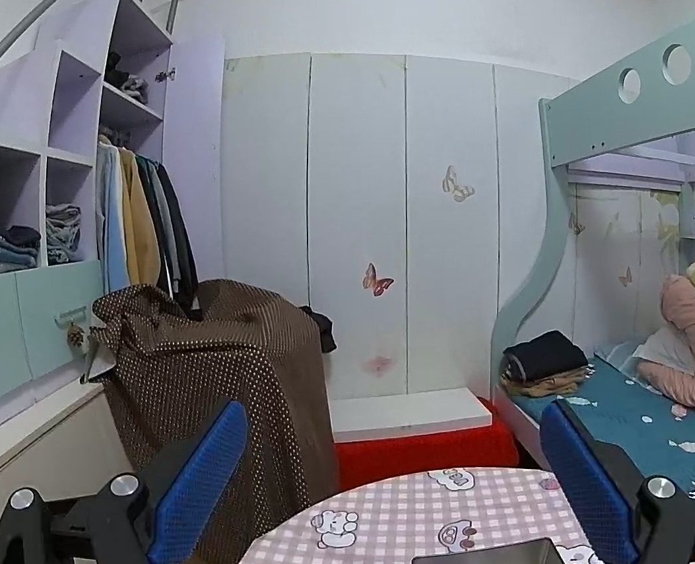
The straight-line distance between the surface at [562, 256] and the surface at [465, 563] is 1569mm.
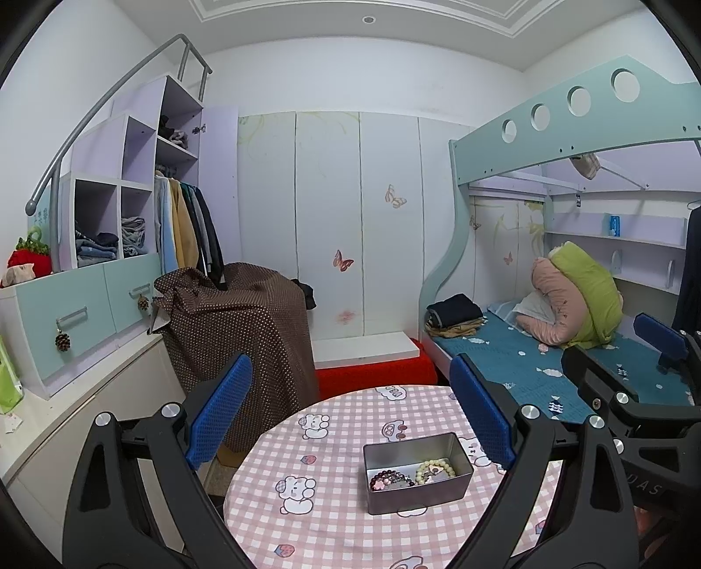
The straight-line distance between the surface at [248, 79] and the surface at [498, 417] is 2029mm.
